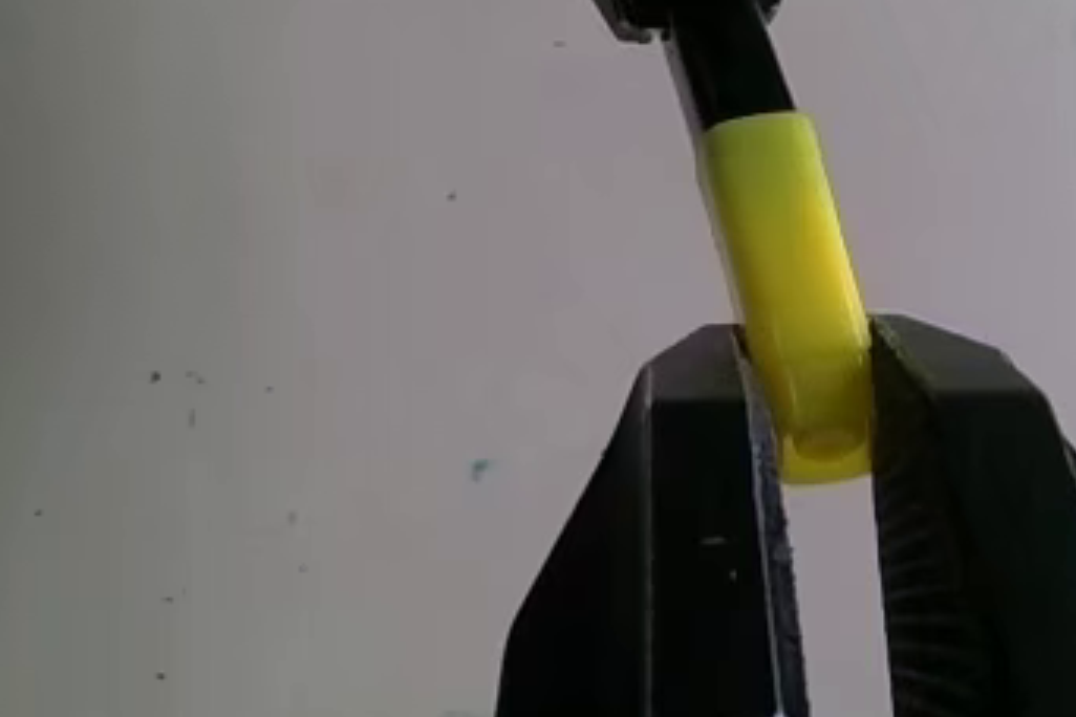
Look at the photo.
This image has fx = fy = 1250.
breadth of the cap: 10 millimetres.
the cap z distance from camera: 103 millimetres.
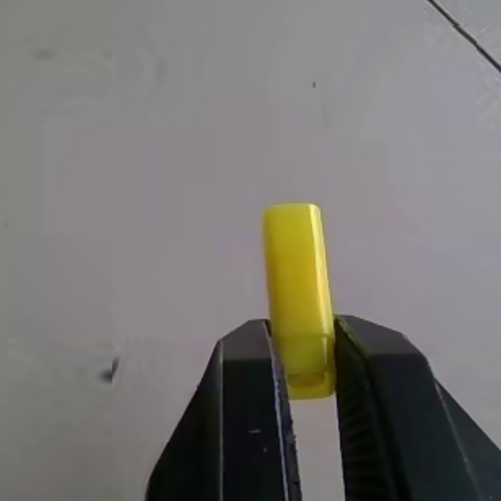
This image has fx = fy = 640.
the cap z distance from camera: 96 millimetres.
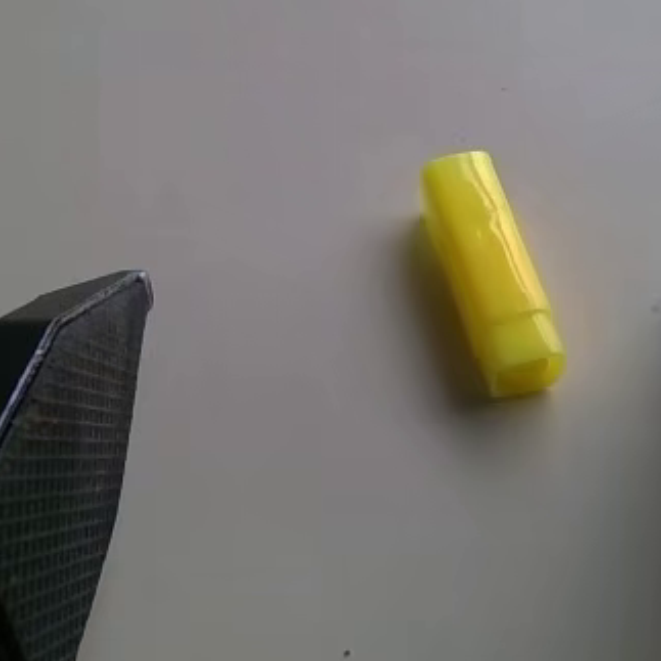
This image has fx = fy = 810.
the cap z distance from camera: 96 millimetres.
